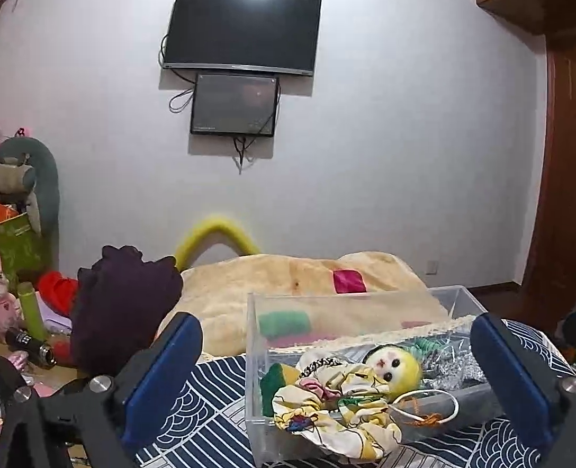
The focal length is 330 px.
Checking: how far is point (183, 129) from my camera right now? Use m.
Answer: 1.475 metres, roughly.
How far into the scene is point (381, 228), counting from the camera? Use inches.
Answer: Looks like 70.6 inches.
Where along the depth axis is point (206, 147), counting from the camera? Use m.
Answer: I'd estimate 1.520 metres.
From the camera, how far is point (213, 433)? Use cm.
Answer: The camera is 25.6 centimetres from point (213, 433).
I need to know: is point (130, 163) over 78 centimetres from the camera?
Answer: yes
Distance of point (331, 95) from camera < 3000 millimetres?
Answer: yes
